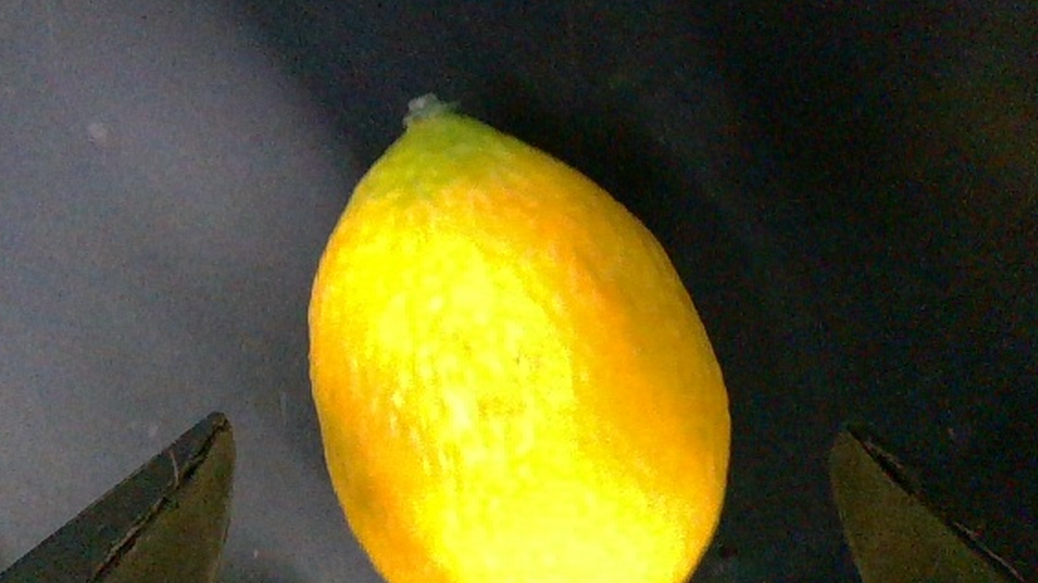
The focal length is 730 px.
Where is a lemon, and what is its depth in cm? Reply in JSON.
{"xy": [518, 382], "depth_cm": 9.0}
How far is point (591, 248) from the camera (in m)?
0.097
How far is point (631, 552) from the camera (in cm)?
9.4
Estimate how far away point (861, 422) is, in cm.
16.4
